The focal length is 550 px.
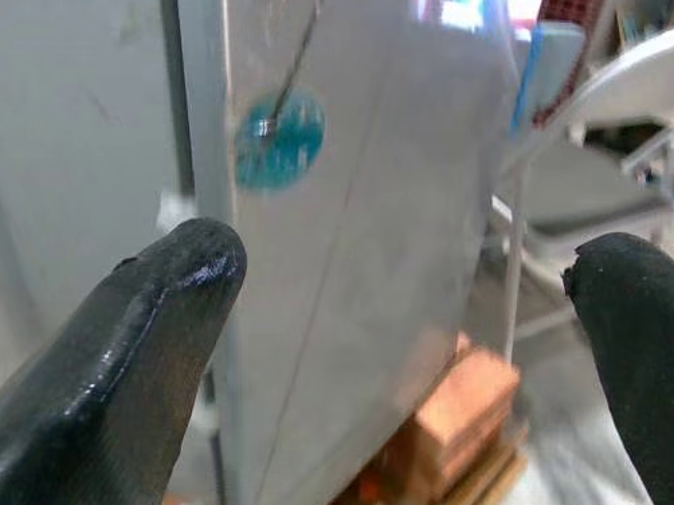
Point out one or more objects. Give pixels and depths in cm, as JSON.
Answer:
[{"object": "round teal sticker", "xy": [279, 140], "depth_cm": 34.1}]

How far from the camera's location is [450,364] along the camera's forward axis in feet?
2.852

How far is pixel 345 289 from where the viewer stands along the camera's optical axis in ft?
1.588

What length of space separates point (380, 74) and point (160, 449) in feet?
1.173

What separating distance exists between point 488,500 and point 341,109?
749 millimetres

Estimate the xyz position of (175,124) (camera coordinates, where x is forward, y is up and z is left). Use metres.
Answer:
(0.314, 0.074, 0.094)

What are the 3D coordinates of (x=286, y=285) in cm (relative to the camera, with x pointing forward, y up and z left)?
(41.4, -2.5, 3.8)

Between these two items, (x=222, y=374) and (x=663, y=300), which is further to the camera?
(x=222, y=374)

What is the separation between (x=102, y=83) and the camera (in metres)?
0.347

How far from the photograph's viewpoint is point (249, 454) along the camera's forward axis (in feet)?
1.586

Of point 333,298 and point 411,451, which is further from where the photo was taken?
point 411,451

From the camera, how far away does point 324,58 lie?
1.112 ft

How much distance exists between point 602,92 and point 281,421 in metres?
0.589

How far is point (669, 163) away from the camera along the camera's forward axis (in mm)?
980

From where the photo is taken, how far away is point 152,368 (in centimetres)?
6.9

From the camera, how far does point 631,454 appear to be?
0.272ft

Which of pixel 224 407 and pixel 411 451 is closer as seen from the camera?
pixel 224 407

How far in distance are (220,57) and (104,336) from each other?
0.250 metres
